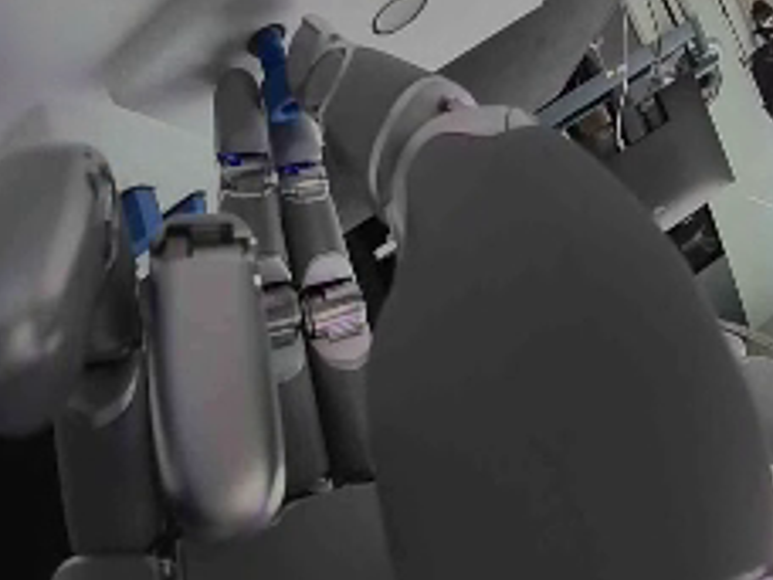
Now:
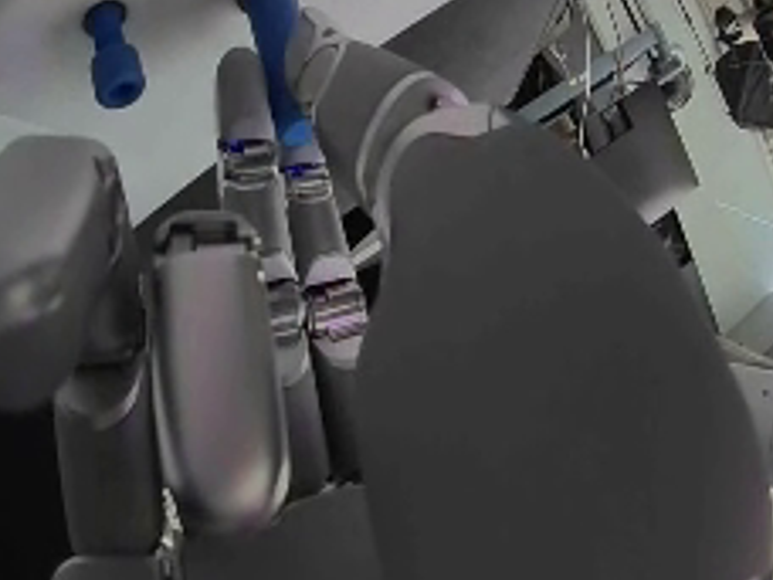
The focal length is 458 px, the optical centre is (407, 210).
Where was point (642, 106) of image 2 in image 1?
[678, 99]
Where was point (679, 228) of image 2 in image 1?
[712, 223]
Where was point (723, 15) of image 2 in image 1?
[760, 8]
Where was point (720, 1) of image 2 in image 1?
out of view
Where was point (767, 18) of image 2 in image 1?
out of view
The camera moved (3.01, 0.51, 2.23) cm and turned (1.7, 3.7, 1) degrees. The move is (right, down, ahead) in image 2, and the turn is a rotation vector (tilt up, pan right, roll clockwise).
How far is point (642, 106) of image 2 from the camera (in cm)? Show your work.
Match in image 1: (678, 99)
Lens distortion: too large to triangulate
Depth by eye ≈ 135.5 cm
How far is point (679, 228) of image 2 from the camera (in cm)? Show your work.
Match in image 1: (712, 223)
Lens distortion: too large to triangulate
Depth by eye ≈ 293.7 cm
